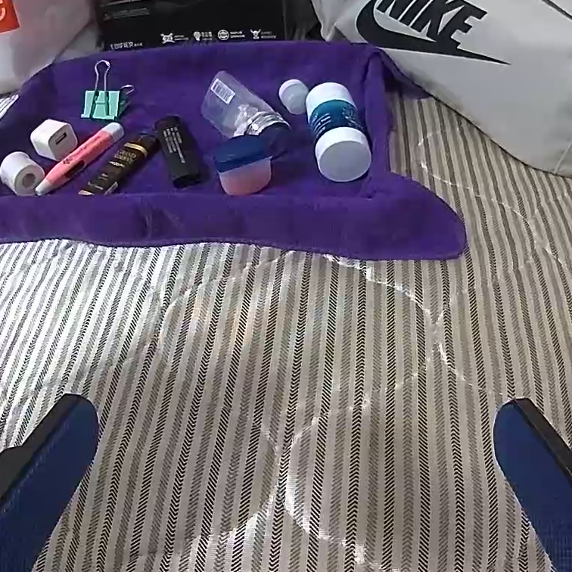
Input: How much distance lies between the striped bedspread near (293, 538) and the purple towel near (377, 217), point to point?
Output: approximately 0.167 metres
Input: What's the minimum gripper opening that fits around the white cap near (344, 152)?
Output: approximately 0.035 metres
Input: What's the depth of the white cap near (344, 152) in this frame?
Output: approximately 0.286 metres
